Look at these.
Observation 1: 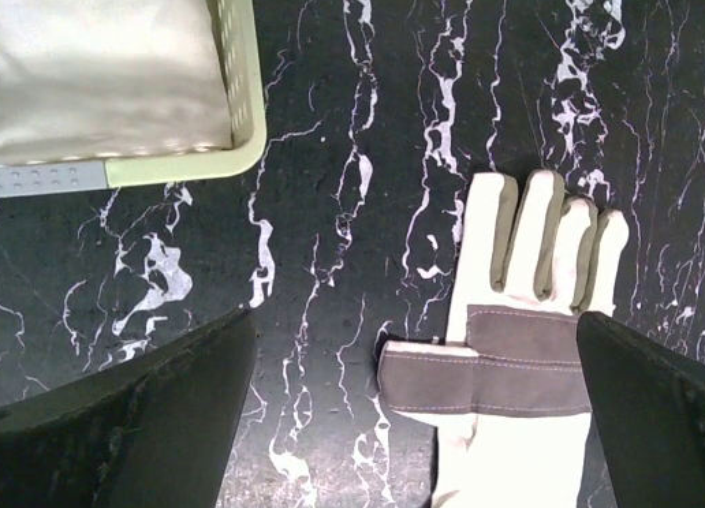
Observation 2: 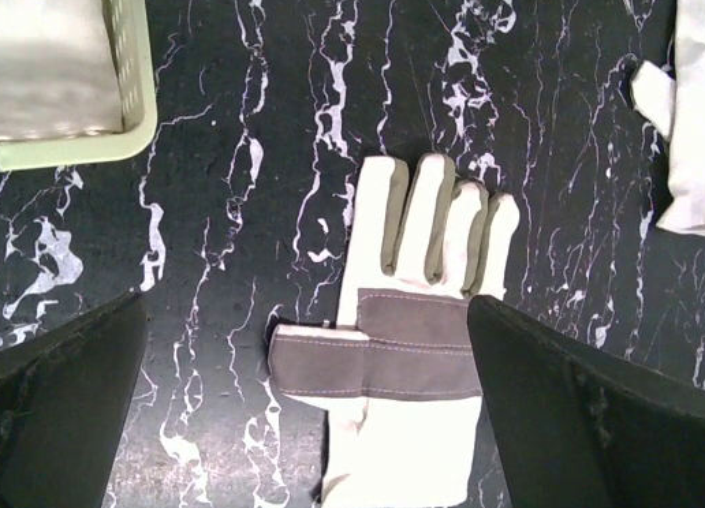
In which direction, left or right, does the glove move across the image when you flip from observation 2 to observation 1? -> right
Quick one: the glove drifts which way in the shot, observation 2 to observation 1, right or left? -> right
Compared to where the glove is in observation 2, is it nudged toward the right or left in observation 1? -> right
